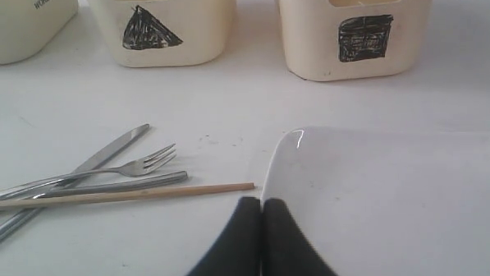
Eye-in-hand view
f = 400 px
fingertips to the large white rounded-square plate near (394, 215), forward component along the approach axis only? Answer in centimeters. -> 17.3
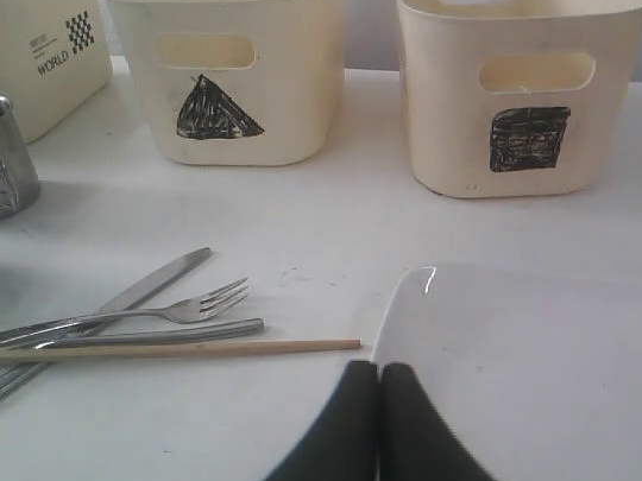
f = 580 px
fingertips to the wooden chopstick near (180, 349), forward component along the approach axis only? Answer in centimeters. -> 21.7
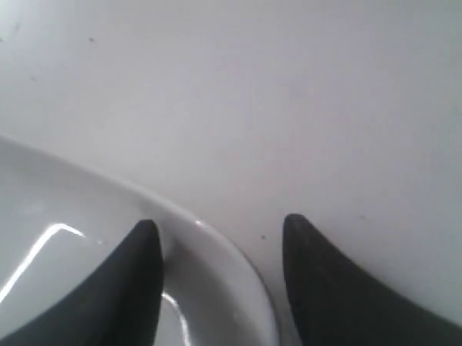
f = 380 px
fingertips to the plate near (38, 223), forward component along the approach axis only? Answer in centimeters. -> 2.5
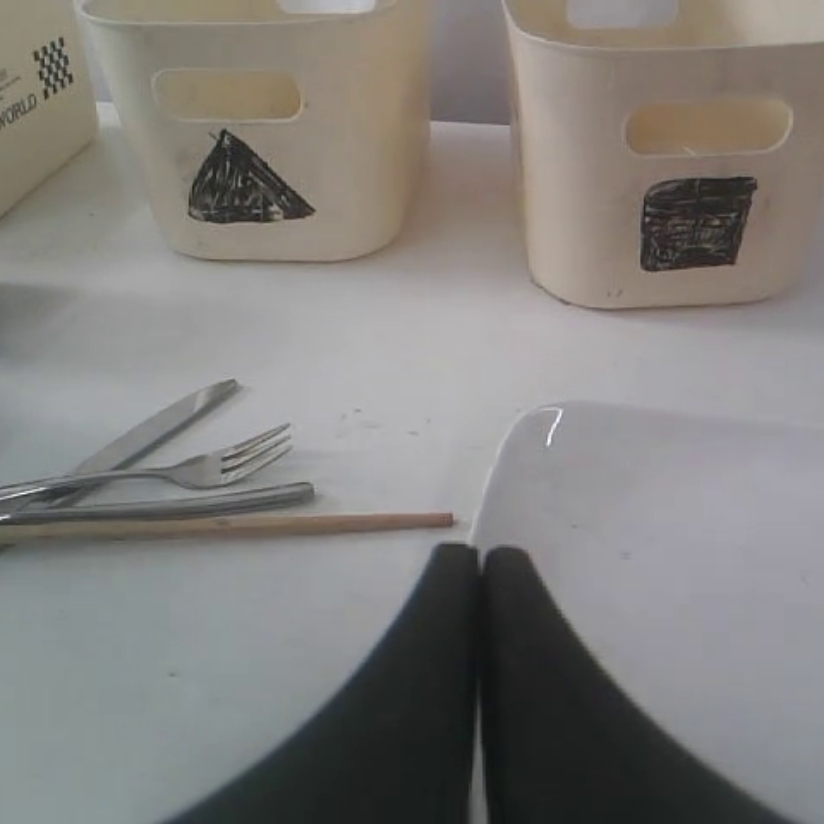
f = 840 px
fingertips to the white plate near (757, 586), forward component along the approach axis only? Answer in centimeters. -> 17.7
